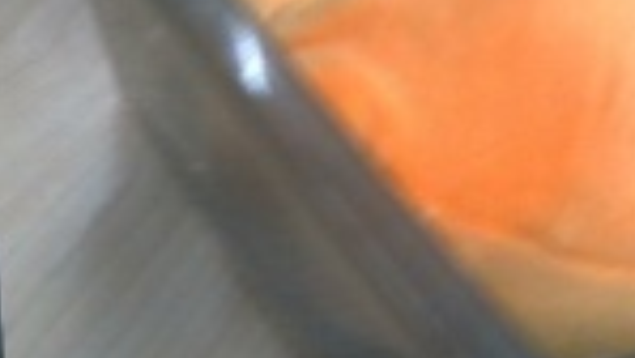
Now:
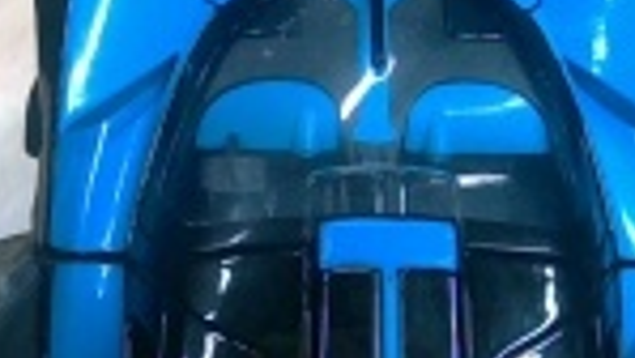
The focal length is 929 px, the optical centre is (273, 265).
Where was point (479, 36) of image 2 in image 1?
out of view
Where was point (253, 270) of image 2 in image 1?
out of view
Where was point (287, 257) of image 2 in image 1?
out of view
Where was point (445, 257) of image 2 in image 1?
out of view
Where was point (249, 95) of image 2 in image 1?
out of view
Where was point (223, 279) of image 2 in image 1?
out of view
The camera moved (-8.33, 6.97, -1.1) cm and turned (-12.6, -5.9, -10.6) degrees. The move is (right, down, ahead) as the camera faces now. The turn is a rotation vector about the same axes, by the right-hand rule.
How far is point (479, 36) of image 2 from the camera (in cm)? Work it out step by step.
Match in image 1: out of view, so can't triangulate
Estimated depth ≈ 8.2 cm
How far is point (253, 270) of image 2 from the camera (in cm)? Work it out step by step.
Match in image 1: out of view, so can't triangulate
Estimated depth ≈ 7.8 cm
